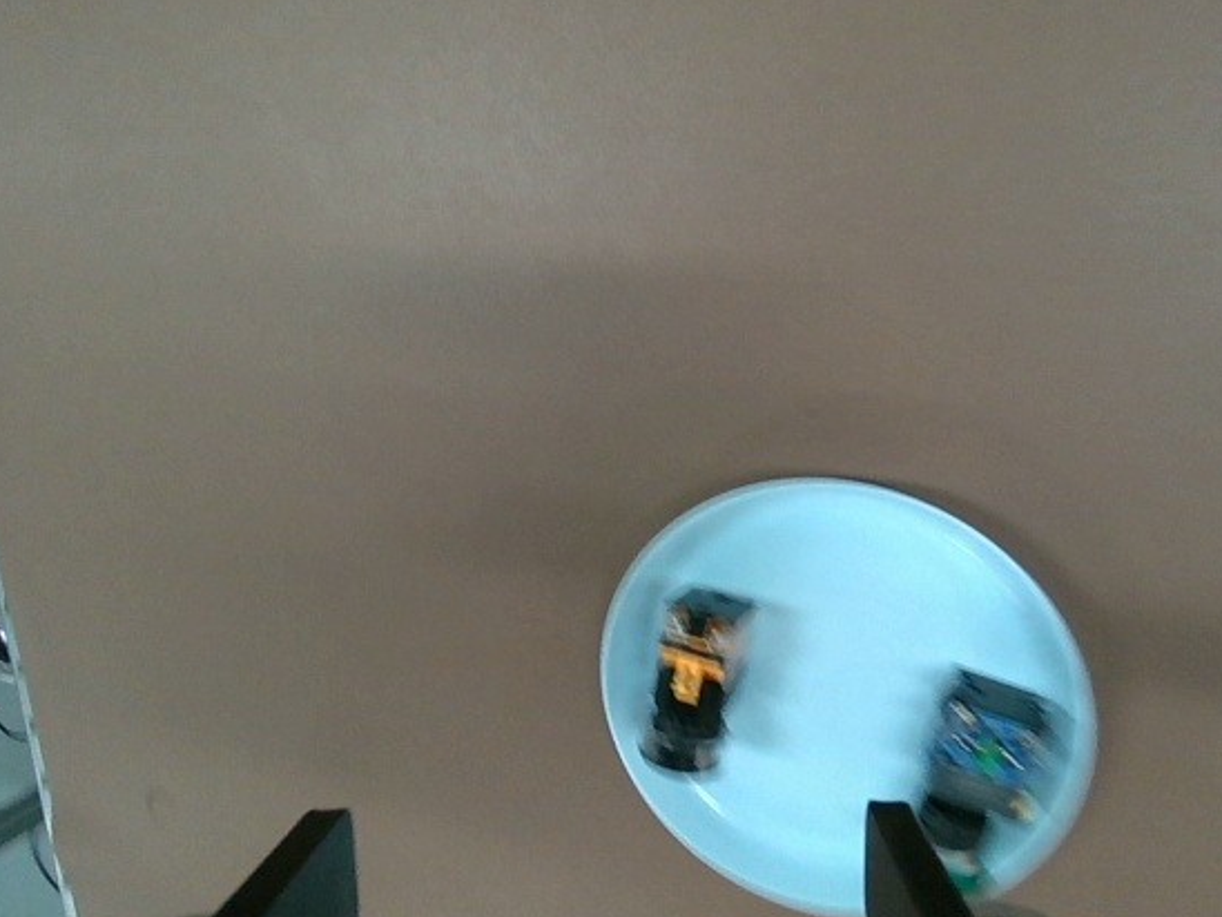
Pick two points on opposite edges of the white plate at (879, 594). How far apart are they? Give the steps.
True size ≈ 17.7 cm
Edge pixels: (613, 739), (1077, 649)
Size in the image = sqrt((1077 - 613)^2 + (739 - 649)^2) = 473 px
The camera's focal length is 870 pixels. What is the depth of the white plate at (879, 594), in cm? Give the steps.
Distance = focal length * true size / size in the image = 870 * 17.7 / 473 = 32.6 cm
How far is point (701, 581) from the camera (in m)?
0.33
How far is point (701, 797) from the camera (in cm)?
36.3
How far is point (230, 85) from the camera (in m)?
0.34
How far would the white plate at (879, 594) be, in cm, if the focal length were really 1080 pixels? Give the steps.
Distance = focal length * true size / size in the image = 1080 * 17.7 / 473 = 40.4 cm
